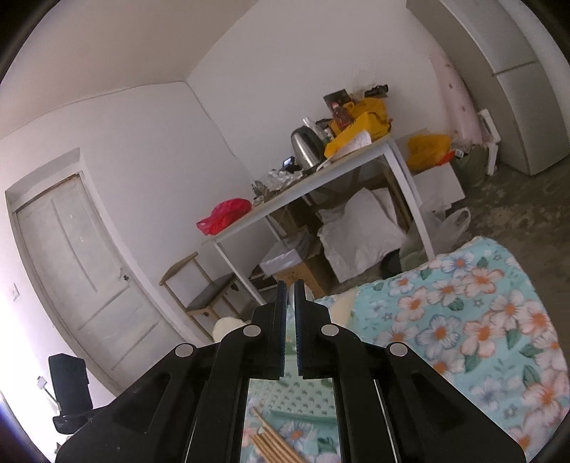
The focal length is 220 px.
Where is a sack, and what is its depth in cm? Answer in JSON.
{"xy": [228, 211], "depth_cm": 120.5}
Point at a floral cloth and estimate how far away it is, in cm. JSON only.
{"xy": [467, 311], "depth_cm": 21.4}
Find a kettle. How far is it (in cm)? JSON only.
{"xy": [307, 145], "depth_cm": 90.8}
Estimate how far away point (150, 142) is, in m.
1.649
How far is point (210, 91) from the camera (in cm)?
213.7
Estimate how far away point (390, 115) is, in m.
1.529
